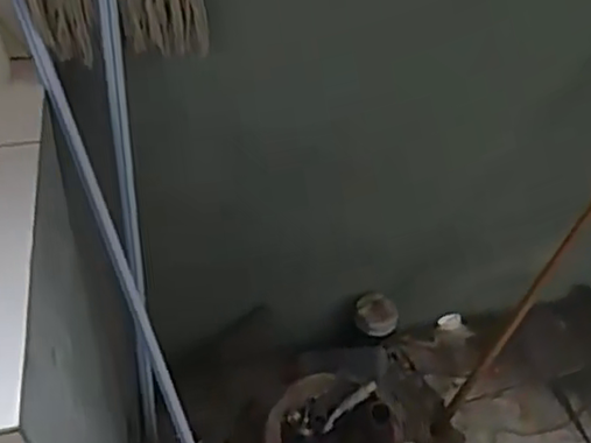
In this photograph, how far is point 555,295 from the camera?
1.79 meters

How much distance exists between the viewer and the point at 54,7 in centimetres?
97.1

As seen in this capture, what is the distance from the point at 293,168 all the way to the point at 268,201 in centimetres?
9.8

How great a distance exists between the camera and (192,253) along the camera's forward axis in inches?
59.71

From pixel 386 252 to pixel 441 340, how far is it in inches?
11.09

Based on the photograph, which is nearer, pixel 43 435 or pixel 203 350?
pixel 43 435

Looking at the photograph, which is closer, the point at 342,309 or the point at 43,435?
the point at 43,435

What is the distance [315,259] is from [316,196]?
5.48 inches

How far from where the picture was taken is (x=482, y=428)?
1.55 metres

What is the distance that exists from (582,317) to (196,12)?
1183mm

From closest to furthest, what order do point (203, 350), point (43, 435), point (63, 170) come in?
1. point (43, 435)
2. point (63, 170)
3. point (203, 350)

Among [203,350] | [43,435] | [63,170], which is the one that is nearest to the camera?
[43,435]

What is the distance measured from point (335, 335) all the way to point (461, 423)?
1.077 feet

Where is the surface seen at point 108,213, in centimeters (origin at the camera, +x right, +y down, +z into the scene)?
(-27.2, -1.1, 110.6)

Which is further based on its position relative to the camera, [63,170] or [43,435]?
[63,170]

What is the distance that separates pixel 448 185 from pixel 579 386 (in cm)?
56.7

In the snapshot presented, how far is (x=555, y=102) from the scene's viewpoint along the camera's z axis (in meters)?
1.55

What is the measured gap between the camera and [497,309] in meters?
1.75

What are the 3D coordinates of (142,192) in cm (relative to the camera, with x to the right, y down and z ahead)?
(-28.5, -5.3, 141.2)

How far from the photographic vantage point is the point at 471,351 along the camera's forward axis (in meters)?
1.68

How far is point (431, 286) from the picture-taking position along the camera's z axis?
66.78 inches

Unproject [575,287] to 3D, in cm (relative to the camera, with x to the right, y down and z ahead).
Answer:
(67.9, 16.0, 175.5)

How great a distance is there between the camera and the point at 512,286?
5.645 ft
